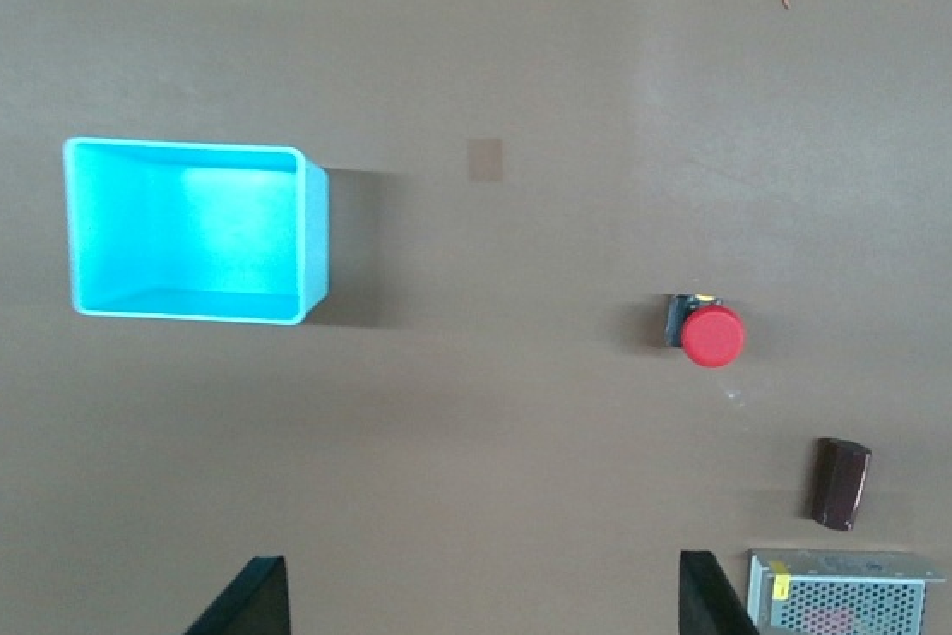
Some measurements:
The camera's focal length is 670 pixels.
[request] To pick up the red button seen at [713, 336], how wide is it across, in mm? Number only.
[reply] 37
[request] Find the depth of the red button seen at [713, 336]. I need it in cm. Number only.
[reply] 39.9
